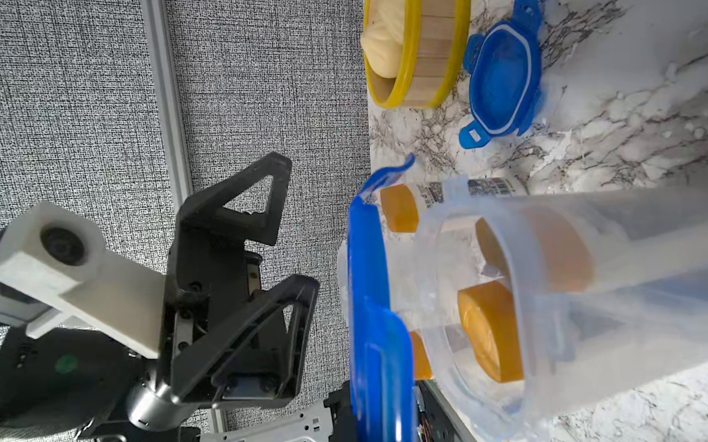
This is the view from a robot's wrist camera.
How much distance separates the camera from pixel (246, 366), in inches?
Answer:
7 in
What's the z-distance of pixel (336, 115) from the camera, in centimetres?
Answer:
77 cm
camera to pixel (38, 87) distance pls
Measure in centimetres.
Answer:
65 cm
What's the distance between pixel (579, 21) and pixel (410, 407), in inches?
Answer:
10 in
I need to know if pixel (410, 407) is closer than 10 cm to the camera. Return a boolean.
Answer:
True
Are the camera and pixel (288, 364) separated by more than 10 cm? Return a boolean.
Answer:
True
